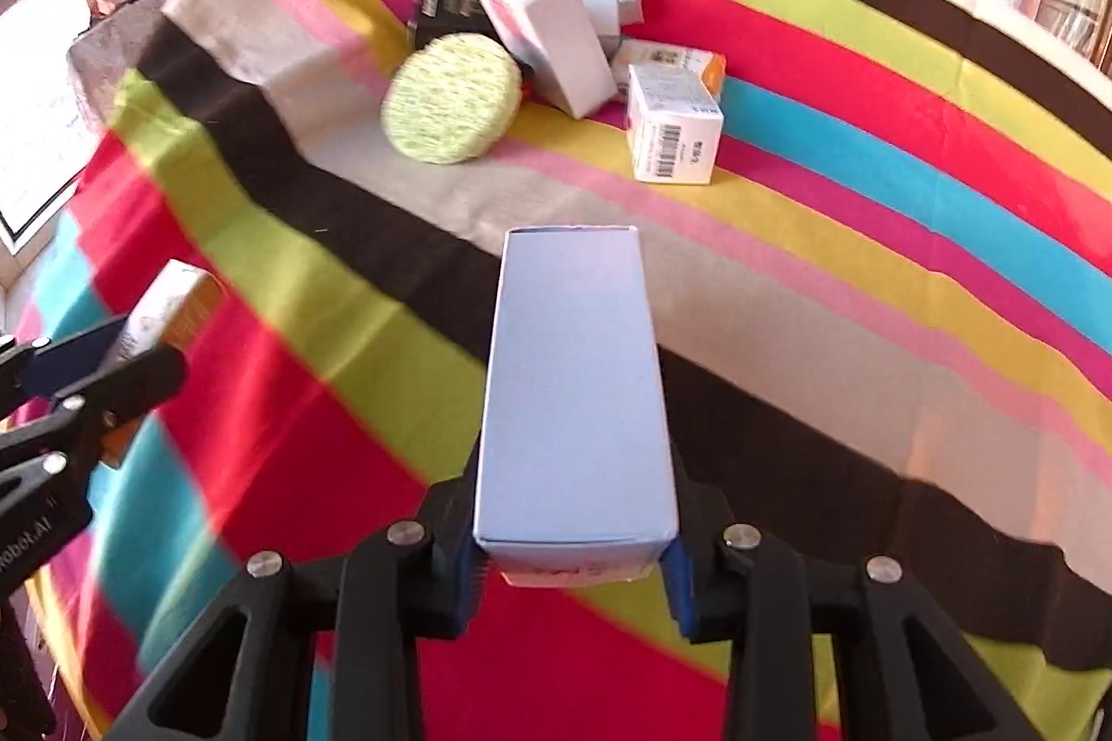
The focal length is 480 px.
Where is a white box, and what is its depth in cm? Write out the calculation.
Location: (573, 394)
Edge pixels: (483, 407), (665, 407)
Size in the image = 665 - 483 = 182 px
True size ≈ 3.7 cm
Depth = focal length × true size / size in the image = 480 × 3.7 / 182 = 9.8 cm
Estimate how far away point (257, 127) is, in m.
0.229
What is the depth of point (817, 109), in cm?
28.9
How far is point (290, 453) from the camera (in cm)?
14.6
